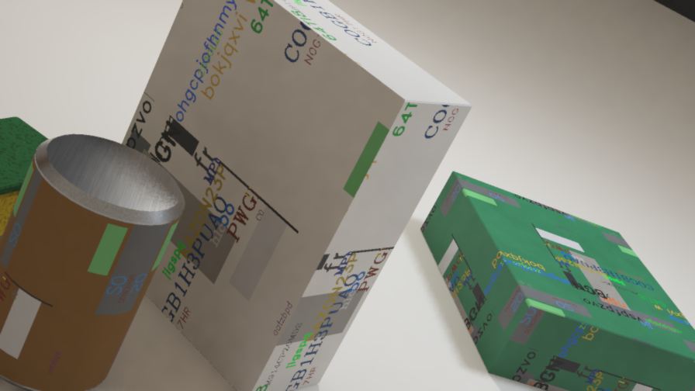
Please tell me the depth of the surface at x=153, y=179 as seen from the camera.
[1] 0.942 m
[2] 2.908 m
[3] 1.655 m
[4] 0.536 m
[4]
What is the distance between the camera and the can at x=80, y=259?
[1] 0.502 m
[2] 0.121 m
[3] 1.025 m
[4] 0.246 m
[1]
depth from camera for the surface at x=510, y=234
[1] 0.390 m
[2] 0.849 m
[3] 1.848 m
[2]
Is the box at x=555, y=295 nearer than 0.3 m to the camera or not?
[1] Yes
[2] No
[2]
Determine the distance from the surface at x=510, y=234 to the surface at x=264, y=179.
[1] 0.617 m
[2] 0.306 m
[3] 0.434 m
[2]
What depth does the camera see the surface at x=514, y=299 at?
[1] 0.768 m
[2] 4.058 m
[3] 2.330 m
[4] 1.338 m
[1]
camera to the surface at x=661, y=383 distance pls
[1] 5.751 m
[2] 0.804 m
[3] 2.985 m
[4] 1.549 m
[2]
